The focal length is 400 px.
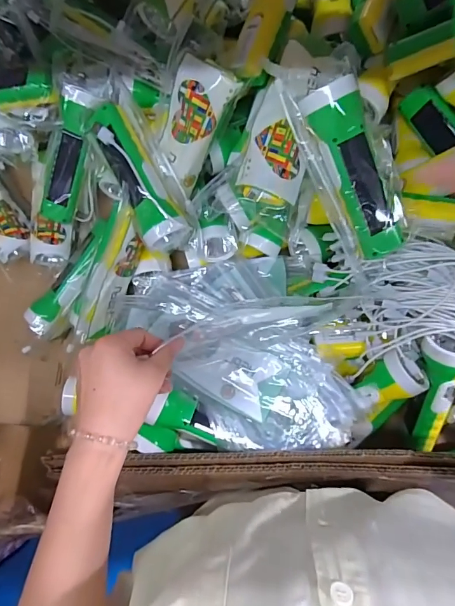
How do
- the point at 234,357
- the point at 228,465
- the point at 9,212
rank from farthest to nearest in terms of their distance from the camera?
the point at 9,212 > the point at 234,357 > the point at 228,465

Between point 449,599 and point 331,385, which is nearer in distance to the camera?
point 449,599

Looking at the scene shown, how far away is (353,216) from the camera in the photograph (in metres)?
0.39

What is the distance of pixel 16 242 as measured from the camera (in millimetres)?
542

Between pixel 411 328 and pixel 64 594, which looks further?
pixel 411 328

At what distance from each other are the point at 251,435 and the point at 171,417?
9.2cm

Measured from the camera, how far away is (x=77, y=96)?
17.67 inches

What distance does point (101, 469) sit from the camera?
293 millimetres

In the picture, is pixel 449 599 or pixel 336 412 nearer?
pixel 449 599

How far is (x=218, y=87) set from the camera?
1.294 feet

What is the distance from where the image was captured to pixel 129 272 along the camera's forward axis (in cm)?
49.8

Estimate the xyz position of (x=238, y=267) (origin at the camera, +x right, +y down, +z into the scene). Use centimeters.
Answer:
(1.4, -4.4, 49.5)

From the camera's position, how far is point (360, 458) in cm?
39.8

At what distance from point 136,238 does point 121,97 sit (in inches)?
6.43

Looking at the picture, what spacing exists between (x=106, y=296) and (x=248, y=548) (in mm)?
334

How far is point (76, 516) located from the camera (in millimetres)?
286

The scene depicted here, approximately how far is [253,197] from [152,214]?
0.13 m

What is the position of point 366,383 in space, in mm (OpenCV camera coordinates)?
(150, 87, 428)

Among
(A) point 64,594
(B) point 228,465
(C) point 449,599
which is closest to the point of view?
(C) point 449,599

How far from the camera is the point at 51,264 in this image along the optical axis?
0.56m

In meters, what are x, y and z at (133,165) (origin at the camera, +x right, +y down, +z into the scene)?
(-0.103, -0.150, 0.433)

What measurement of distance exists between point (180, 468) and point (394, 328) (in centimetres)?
26.7

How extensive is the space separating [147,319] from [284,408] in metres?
0.19
